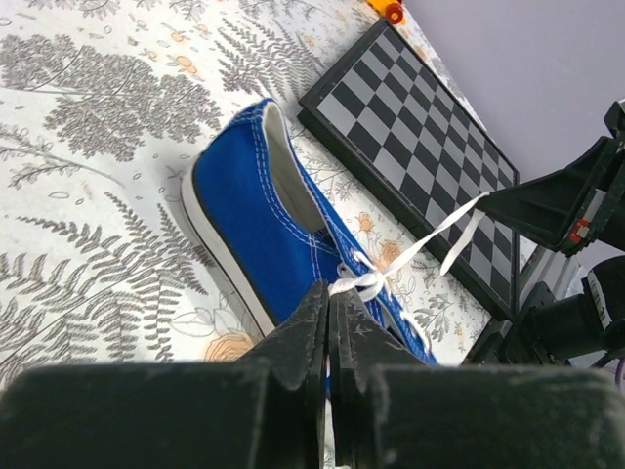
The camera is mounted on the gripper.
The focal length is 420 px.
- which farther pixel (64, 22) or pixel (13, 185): Pixel (64, 22).
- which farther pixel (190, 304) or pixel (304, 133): Pixel (304, 133).
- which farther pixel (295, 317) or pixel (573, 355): Pixel (573, 355).
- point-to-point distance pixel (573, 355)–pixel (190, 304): 41.0cm.
